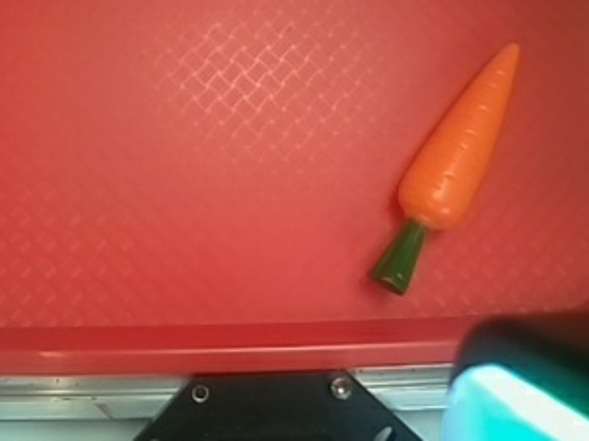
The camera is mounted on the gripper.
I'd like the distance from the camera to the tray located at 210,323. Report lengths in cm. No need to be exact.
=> I'd say 30 cm.
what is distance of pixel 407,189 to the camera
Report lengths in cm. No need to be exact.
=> It's 29 cm away.
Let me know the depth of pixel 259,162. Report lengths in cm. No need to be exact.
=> It's 30 cm away.
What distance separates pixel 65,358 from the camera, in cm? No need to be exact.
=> 27 cm or so.
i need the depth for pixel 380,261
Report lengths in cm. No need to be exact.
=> Its depth is about 29 cm.
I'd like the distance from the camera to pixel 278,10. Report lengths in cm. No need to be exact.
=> About 30 cm from the camera.
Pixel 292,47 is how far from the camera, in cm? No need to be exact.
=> 30 cm from the camera.
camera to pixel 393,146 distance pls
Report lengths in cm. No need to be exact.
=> 31 cm, roughly.
